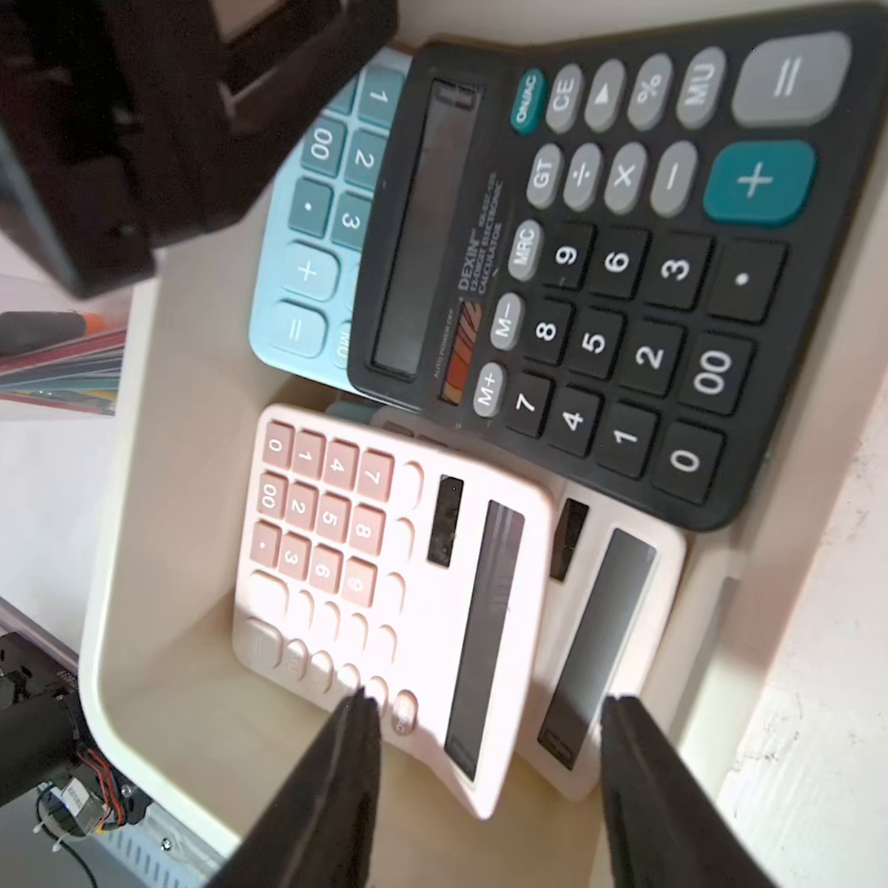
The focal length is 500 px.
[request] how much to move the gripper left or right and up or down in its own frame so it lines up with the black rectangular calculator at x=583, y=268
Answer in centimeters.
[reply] 2.4cm right, 6.5cm up
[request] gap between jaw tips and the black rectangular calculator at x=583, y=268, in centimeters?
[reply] 11.8cm
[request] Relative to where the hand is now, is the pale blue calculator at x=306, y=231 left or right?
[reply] left
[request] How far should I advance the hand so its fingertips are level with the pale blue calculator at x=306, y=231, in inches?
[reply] 5.6in
